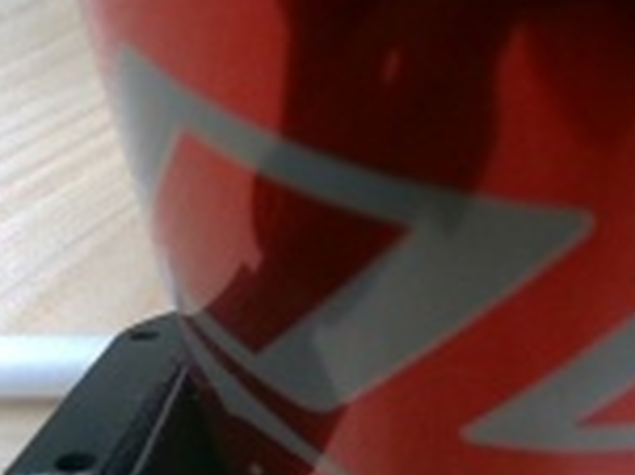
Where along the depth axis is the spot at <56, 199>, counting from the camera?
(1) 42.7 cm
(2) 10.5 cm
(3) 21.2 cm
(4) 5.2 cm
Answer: 3
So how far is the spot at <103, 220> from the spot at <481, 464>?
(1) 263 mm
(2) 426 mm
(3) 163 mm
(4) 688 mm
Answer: 3
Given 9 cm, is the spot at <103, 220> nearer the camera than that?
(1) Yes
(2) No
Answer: 2
